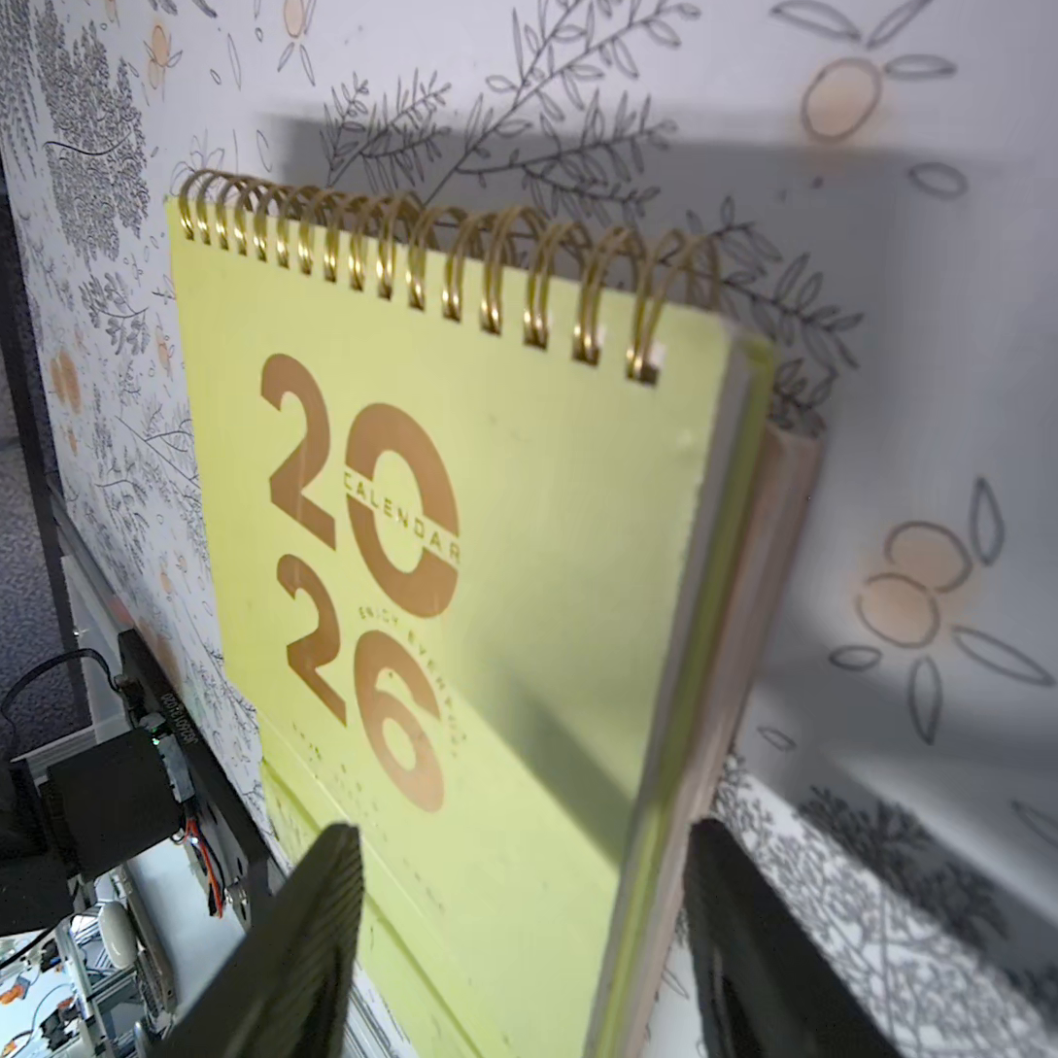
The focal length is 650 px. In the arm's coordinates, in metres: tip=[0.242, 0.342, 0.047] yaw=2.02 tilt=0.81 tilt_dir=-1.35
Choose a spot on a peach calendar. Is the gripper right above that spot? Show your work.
Peach calendar: at (754, 665)
Spot straight below the gripper: (558, 825)
Gap right in the picture ≈ 0.015 m
Gap up in the picture ≈ 0.023 m
Picture right, in the arm's axes = (cos(yaw), sin(yaw)) = (cos(2.02), sin(2.02)) = (-0.434, 0.901)
Picture up, in the arm's axes = (-sin(yaw), cos(yaw)) = (-0.901, -0.434)
Move = gap right * picture right + gap up * picture up = 0.015 * (-0.434, 0.901) + 0.023 * (-0.901, -0.434) = (-0.027, 0.004) m
Target = tip + move = (0.242, 0.342) + (-0.027, 0.004) = (0.215, 0.346) m
Distance to move = sqrt((-0.027)^2 + 0.004^2) = 0.027 m
Lined up (within 0.02 m)? 0.027 >= 0.02, so no
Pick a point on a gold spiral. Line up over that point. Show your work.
Gold spiral: at (452, 293)
Spot straight below the gripper: (558, 825)
Gap right in the picture ≈ -0.020 m
Gap up in the picture ≈ 0.074 m
Picture right, in the arm's axes = (cos(yaw), sin(yaw)) = (cos(2.02), sin(2.02)) = (-0.434, 0.901)
Picture up, in the arm's axes = (-sin(yaw), cos(yaw)) = (-0.901, -0.434)
Move = gap right * picture right + gap up * picture up = -0.020 * (-0.434, 0.901) + 0.074 * (-0.901, -0.434) = (-0.058, -0.050) m
Target = tip + move = (0.242, 0.342) + (-0.058, -0.050) = (0.184, 0.292) m
Distance to move = sqrt((-0.058)^2 + (-0.050)^2) = 0.077 m
Lined up before moving (within 0.02 m)? 0.077 >= 0.02, so no
